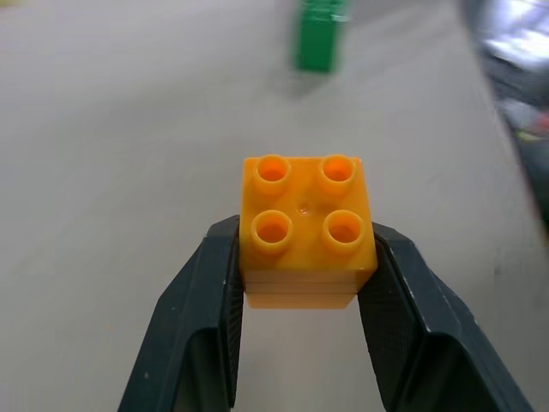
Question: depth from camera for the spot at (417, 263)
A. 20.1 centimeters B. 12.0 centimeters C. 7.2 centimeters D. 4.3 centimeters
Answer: C

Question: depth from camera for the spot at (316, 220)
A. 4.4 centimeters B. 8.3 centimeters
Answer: B

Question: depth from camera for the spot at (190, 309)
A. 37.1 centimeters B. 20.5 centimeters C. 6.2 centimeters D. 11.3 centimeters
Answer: C

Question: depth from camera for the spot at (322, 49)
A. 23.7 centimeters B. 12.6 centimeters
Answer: A

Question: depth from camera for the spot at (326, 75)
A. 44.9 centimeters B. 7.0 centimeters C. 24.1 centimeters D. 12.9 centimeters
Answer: C

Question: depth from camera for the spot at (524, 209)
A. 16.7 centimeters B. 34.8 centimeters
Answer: A

